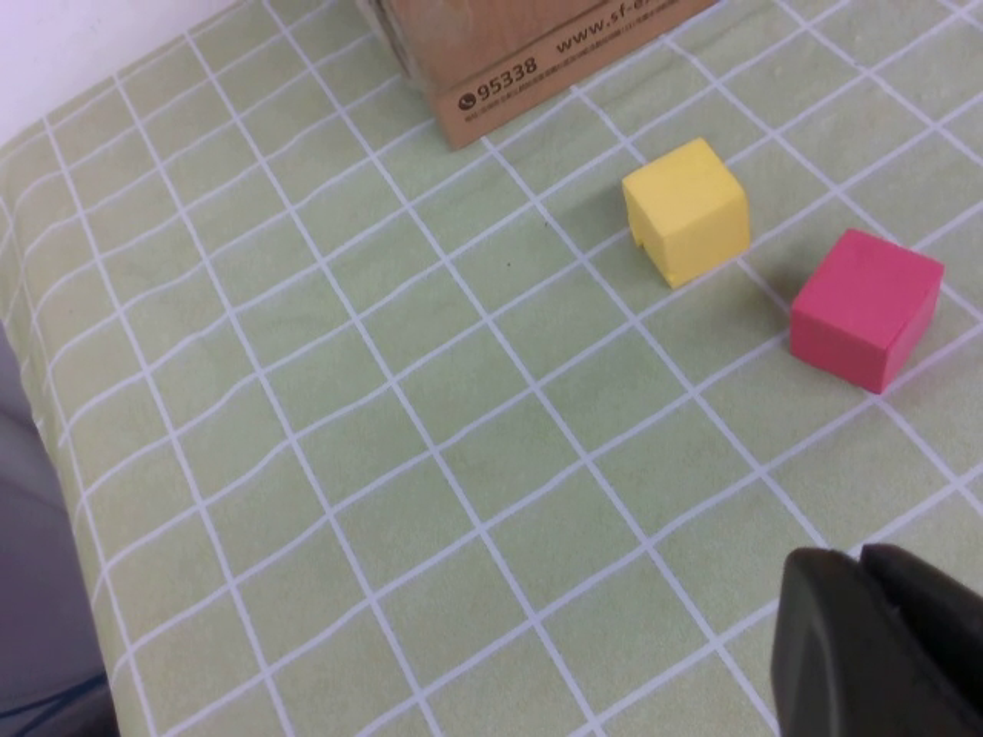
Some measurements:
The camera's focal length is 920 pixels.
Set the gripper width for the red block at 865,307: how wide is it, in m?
0.044m

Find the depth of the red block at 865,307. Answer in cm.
30.8cm

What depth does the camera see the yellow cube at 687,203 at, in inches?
13.6in

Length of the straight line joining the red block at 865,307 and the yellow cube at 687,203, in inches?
3.0in

